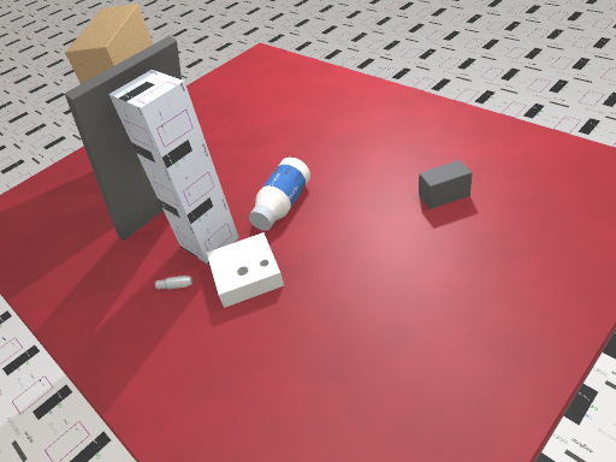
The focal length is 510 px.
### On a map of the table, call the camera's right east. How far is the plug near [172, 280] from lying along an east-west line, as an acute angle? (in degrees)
2

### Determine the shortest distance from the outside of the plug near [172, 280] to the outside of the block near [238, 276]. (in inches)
1

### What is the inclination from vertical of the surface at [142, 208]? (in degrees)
19

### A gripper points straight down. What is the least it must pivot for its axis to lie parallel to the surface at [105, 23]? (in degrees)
90

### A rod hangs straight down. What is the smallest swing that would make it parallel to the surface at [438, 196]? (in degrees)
0

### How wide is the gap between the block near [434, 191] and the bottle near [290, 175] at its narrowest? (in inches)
5

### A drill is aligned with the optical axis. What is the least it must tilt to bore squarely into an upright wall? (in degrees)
44

